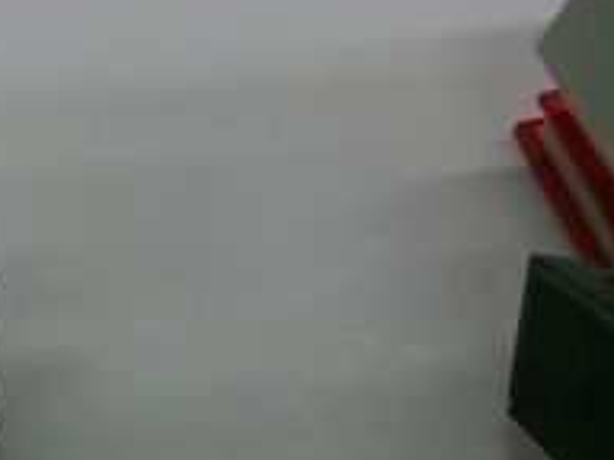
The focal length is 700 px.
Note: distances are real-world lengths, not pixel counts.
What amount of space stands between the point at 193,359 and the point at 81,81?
6.3cm

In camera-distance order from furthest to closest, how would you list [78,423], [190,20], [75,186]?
[190,20]
[75,186]
[78,423]

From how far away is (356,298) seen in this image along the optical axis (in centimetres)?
11.9

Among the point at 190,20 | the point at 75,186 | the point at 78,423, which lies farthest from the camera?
the point at 190,20

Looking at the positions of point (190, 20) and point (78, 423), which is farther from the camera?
point (190, 20)

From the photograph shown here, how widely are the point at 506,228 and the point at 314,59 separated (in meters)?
0.051

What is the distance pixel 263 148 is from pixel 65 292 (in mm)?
46

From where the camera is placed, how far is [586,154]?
0.416ft

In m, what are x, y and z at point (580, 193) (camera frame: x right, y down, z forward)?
(0.046, -0.006, 0.128)

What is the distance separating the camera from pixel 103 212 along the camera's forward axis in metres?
0.120

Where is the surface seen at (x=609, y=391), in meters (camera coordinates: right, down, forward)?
(0.032, 0.017, 0.079)

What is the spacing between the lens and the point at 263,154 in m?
0.132

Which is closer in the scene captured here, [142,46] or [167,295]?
[167,295]

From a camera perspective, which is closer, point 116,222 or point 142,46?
point 116,222

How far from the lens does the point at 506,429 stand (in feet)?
0.367

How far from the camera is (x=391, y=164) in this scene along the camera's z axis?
135mm

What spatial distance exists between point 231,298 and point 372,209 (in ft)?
0.104

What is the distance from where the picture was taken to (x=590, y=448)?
3.24 inches

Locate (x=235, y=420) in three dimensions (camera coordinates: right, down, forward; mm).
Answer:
(-11, 29, 105)

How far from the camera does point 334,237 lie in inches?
4.91

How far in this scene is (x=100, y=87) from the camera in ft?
0.442

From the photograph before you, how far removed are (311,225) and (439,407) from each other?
3.7cm
